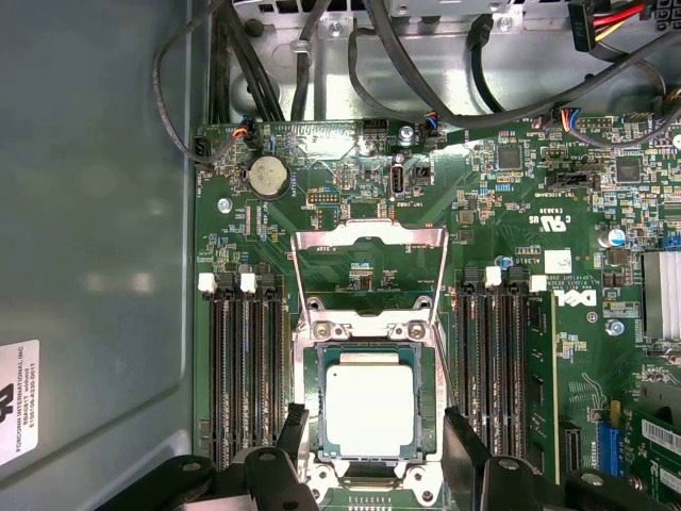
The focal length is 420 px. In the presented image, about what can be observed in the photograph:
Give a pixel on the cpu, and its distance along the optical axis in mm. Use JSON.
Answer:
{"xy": [369, 417], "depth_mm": 207}

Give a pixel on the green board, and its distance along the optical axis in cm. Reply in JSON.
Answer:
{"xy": [511, 212], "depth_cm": 21.5}

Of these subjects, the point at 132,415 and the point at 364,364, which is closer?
the point at 132,415

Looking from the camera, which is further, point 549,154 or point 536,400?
point 549,154

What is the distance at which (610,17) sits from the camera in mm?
177

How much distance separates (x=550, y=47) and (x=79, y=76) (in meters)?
0.232

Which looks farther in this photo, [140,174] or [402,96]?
[402,96]

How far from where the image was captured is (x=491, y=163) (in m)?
0.217

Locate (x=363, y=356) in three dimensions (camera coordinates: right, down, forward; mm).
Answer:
(12, 46, 209)

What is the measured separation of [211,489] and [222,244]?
0.143 metres

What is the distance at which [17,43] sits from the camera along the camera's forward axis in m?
0.116

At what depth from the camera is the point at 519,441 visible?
207mm

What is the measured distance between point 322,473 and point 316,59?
0.735ft

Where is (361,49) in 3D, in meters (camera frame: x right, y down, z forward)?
(0.013, -0.121, 0.238)

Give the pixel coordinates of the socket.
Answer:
(313, 410)

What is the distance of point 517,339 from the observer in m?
0.208

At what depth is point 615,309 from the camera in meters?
0.210

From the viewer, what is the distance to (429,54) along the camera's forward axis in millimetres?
235

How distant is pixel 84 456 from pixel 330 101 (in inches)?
7.93

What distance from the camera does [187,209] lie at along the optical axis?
218 mm
